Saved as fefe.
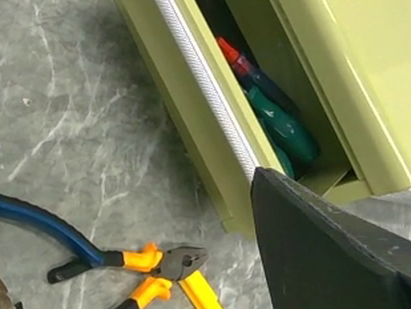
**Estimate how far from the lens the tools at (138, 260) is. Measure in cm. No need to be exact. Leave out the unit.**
40

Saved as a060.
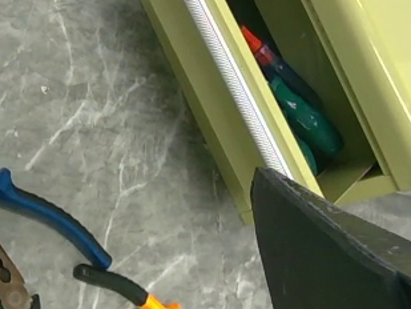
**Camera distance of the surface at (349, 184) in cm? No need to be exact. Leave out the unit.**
41

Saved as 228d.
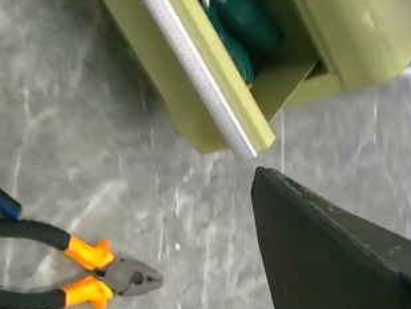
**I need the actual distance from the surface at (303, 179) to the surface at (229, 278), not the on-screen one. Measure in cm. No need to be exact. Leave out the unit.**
17

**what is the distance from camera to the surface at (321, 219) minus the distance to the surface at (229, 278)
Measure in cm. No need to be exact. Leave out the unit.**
-35

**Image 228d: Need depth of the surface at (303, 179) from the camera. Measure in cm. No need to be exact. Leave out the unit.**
58

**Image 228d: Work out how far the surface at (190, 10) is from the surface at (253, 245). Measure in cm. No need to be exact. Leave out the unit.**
28

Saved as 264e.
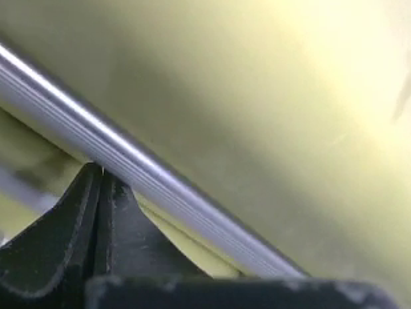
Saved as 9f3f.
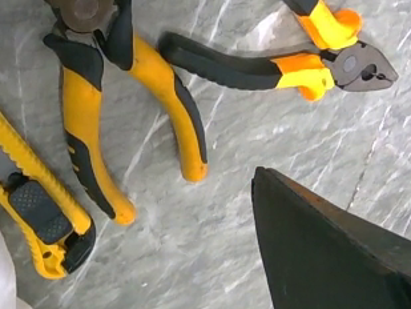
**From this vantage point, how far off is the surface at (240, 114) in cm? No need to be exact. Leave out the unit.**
26

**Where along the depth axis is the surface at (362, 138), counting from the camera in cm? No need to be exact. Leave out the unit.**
33

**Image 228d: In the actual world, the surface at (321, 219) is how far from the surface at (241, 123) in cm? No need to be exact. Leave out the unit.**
18

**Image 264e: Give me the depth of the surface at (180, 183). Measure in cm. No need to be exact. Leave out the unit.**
14

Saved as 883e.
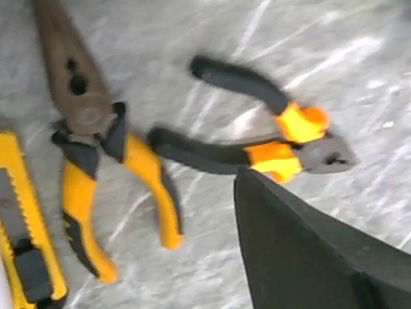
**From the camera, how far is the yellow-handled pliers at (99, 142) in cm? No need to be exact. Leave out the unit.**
22

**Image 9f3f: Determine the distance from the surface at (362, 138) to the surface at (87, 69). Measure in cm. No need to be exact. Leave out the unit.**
20

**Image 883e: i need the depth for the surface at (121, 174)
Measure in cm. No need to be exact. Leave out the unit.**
25

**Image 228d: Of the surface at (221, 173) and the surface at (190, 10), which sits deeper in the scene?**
surface at (221, 173)

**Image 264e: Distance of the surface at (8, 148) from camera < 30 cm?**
Yes

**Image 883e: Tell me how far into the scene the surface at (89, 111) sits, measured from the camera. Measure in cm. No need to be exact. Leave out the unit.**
20

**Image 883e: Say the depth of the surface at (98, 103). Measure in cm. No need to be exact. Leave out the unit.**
20

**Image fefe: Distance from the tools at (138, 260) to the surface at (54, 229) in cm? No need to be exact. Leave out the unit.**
8

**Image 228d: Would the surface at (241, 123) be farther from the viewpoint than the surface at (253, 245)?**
No

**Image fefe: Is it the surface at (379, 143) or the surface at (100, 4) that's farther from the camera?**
surface at (100, 4)

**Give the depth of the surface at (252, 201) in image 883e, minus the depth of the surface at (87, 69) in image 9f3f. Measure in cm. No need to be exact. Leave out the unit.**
-4

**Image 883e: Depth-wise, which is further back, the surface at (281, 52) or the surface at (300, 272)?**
surface at (281, 52)

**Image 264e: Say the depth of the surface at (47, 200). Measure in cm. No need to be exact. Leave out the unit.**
15

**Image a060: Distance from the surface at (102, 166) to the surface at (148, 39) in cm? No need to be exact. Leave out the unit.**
14

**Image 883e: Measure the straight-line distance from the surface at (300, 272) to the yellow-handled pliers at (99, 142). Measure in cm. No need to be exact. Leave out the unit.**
13

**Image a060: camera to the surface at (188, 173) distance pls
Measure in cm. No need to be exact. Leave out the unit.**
47

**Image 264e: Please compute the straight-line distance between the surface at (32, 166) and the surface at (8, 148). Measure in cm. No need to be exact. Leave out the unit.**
1

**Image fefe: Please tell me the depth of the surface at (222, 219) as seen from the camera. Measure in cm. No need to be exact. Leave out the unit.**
50

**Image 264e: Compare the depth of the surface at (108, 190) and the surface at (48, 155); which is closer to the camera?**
surface at (108, 190)

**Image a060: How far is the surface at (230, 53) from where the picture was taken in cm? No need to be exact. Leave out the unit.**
34

